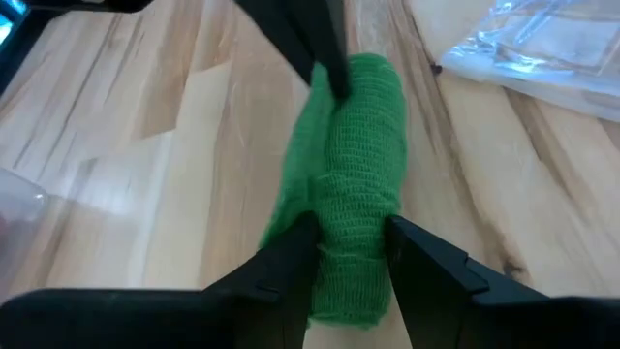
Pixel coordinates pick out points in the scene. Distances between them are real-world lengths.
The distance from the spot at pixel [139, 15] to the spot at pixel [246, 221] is 271 millimeters.
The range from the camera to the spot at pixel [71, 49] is 315 millimeters.
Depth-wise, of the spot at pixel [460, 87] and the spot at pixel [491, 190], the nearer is the spot at pixel [491, 190].
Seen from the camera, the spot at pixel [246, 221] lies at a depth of 150 millimeters.
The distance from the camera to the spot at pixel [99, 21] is 328 millimeters.
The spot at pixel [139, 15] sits 301 millimeters from the camera.
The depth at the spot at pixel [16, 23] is 393 millimeters.
